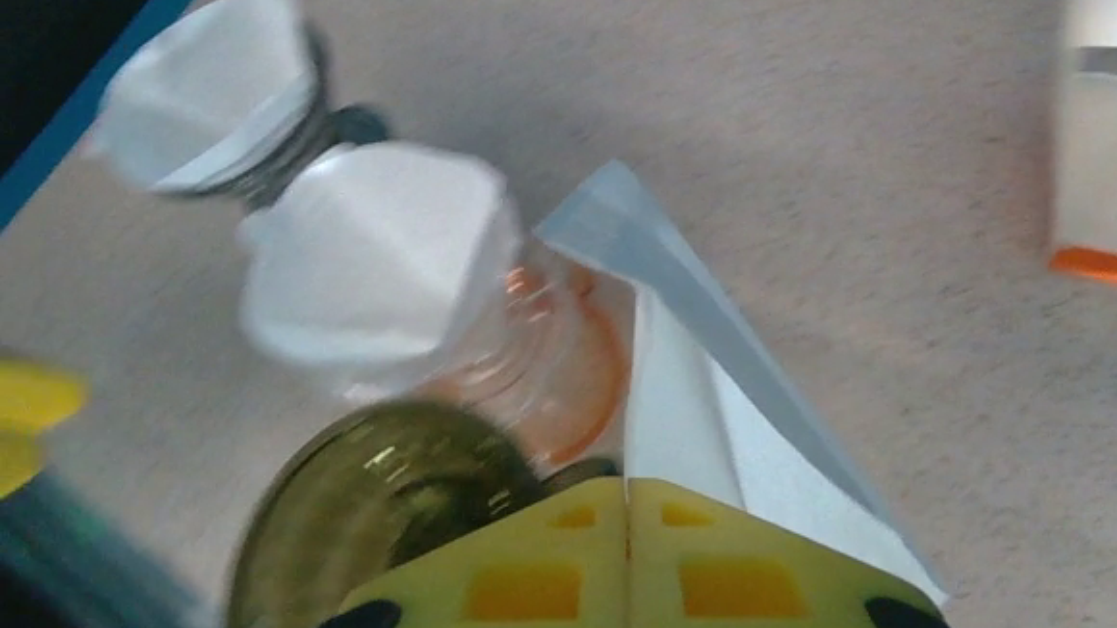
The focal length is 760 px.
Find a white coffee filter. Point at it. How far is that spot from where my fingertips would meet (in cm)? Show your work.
Where the fingertips would meet: at (630, 517), depth: about 9.3 cm
White coffee filter: at (220, 85), depth: about 37.3 cm
Forward = object depth - fingertip depth = 37.3 - 9.3 = 28.0 cm
Right of the fingertips: about -20.0 cm
Down from the fingertips: about -11.0 cm
Distance = sqrt(forward^2 + right^2 + down^2) = sqrt(28.0^2 + (-20.0)^2 + (-11.0)^2) = 36.1 cm
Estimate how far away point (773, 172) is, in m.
0.455
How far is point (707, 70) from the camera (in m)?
0.505
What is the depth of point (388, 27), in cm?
61.7
